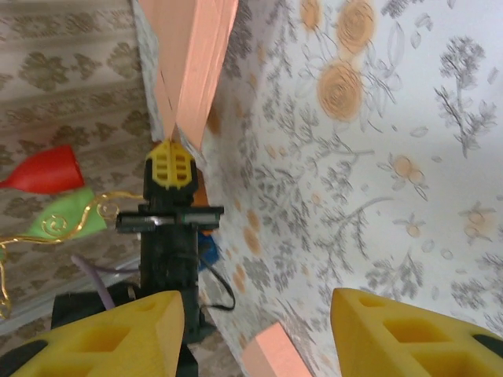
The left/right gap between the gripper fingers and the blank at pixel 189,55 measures 5.1 centimeters left.
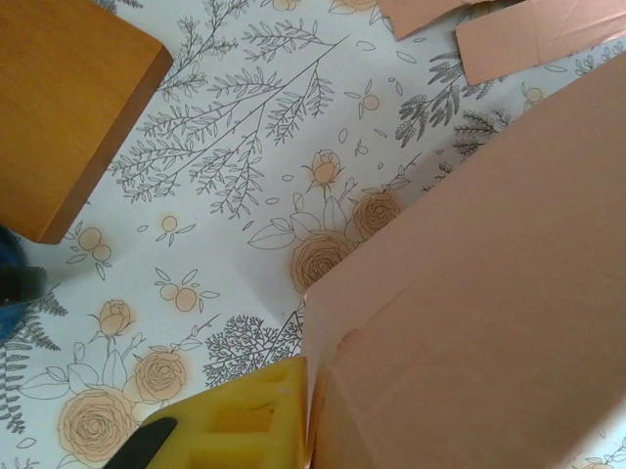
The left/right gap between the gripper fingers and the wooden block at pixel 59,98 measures 13.2 centimeters left.
